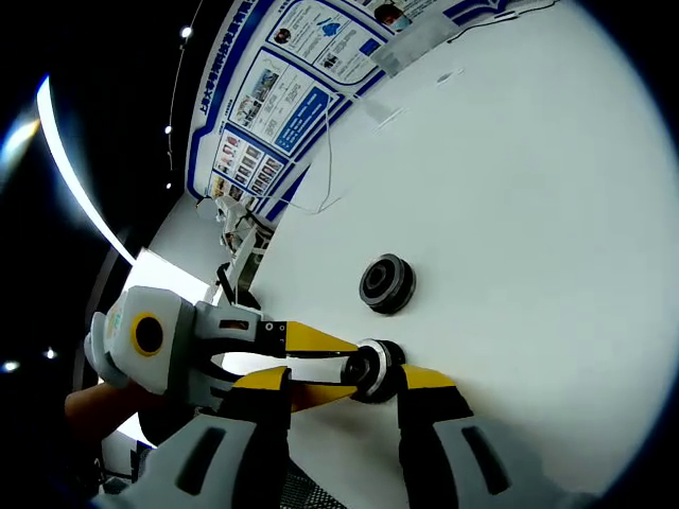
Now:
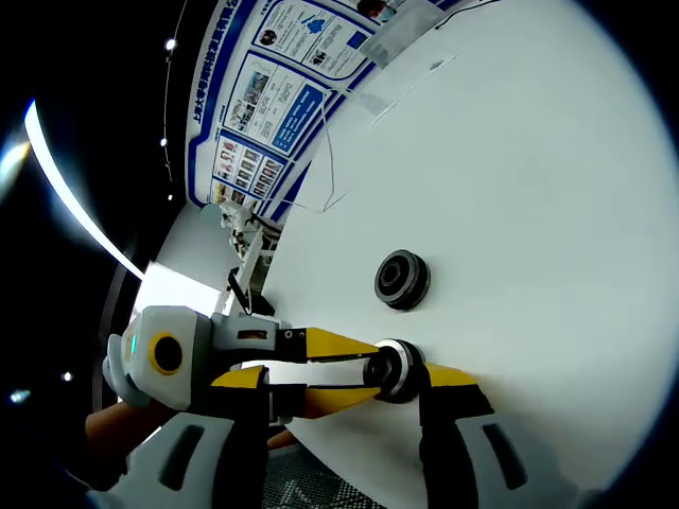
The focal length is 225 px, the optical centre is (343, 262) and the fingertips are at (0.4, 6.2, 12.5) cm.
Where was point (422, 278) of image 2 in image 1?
[407, 282]
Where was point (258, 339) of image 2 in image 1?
[239, 330]
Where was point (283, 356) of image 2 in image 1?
[263, 349]
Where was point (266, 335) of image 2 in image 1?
[247, 326]
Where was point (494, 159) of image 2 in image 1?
[490, 170]
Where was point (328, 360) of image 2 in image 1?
[307, 355]
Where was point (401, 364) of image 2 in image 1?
[379, 365]
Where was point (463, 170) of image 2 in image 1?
[458, 179]
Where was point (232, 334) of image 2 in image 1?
[215, 323]
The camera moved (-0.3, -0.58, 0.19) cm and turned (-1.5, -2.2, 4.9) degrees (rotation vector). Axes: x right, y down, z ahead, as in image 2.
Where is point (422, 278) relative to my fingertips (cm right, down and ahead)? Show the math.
Match in image 1: (407, 282)
Lens distortion: small
Corrected for the turn = (407, 282) rotated by (1.5, 2.2, -4.9) degrees = (418, 270)
Shift in y = 270 - 278 = -8 px, too small to triangulate
Estimated depth ~ 14.8 cm
Right of the camera ~ 5.4 cm
Down from the camera ~ 1.1 cm
From the fingertips = (right, down, depth) - fingertips = (5.4, 1.1, 14.8) - (0.4, 6.2, 12.5) = (5.0, -5.1, 2.3) cm
Would closing now pinch that exact spot? no
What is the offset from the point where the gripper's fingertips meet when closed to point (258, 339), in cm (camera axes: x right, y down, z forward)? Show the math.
Match in image 1: (239, 330)
Lens distortion: too large to triangulate
Estimated depth ~ 14.3 cm
Right of the camera ~ -6.0 cm
Down from the camera ~ 5.4 cm
From the fingertips = (right, down, depth) - fingertips = (-6.0, 5.4, 14.3) - (0.4, 6.2, 12.5) = (-6.4, -0.8, 1.8) cm
Would closing now pinch that exact spot? no
